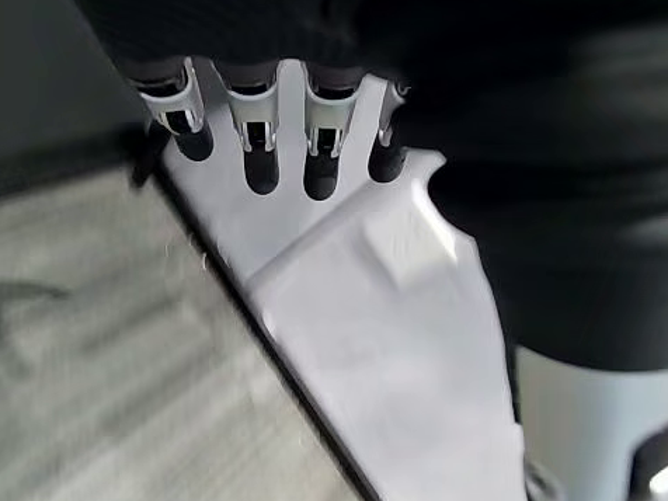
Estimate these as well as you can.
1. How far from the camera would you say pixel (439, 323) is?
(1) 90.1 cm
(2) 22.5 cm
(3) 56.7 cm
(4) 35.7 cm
3
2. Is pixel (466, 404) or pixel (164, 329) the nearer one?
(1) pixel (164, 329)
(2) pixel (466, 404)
2
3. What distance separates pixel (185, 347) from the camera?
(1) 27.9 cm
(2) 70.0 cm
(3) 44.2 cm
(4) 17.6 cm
2
